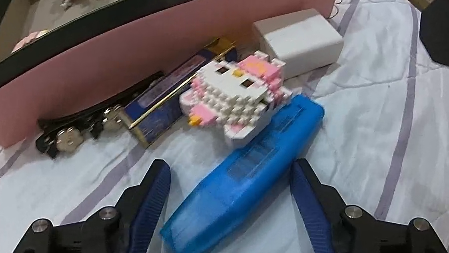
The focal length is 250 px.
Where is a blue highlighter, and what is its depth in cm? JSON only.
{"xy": [224, 199], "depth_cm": 9.7}
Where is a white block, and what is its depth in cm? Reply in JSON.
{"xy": [301, 38], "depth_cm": 14.5}
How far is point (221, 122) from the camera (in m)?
0.111
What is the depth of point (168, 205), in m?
0.107
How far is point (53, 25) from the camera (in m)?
0.192
